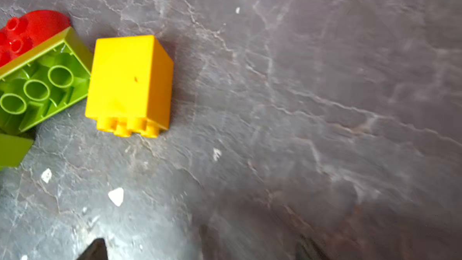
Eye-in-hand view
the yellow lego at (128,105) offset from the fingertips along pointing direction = 47 millimeters
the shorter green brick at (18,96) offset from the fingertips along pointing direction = 73 millimeters
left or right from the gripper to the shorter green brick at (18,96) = left
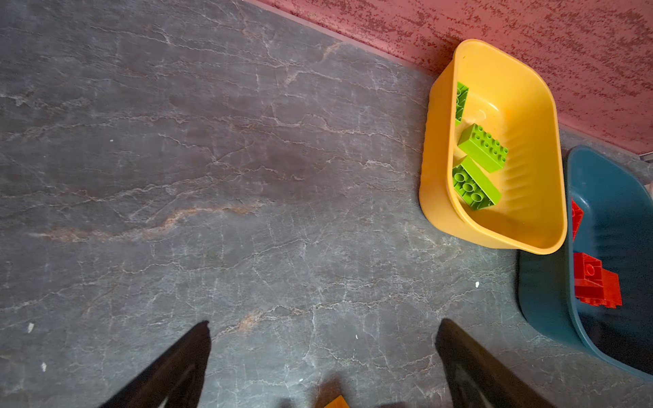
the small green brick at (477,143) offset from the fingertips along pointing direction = 251 millimeters
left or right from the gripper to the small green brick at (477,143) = right
